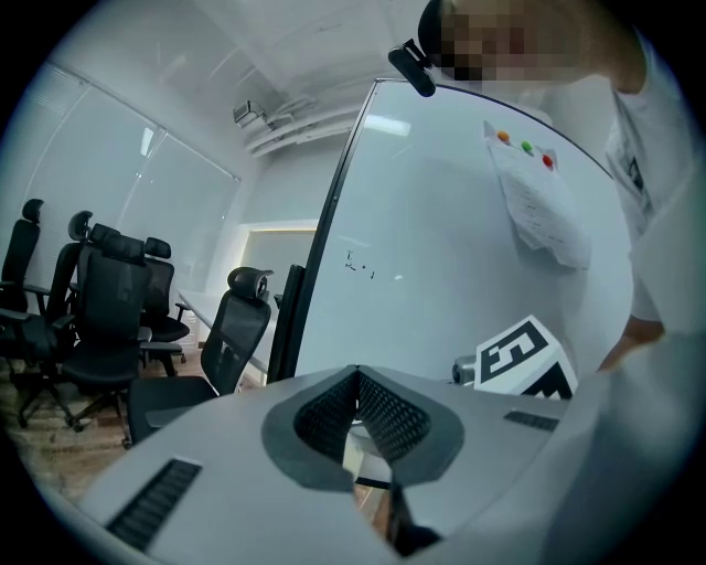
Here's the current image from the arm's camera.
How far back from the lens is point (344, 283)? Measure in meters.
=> 0.218 m.
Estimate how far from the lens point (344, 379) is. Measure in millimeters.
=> It's 90 mm away.
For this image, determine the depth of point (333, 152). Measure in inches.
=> About 63.1 in.
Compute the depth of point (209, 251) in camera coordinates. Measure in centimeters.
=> 165.6 cm from the camera.
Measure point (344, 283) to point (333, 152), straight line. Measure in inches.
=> Looks like 79.9 in.
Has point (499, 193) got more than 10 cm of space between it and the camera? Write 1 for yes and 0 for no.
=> 1
